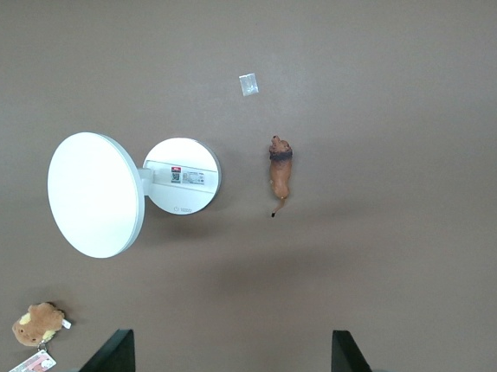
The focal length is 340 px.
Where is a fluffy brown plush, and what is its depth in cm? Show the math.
Position in the image: (36, 328)
Endpoints: (26, 314), (51, 336)
Size in the image = sqrt((51 - 26)**2 + (336 - 314)**2) = 33 px
Real size ~ 5.7 cm
Depth = focal length * real size / size in the image = 340 * 5.7 / 33 = 58.7 cm
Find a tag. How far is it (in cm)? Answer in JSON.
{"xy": [40, 362], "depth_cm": 61.0}
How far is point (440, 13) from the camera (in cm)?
49.1
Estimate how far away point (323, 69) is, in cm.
51.0
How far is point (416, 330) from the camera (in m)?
0.588
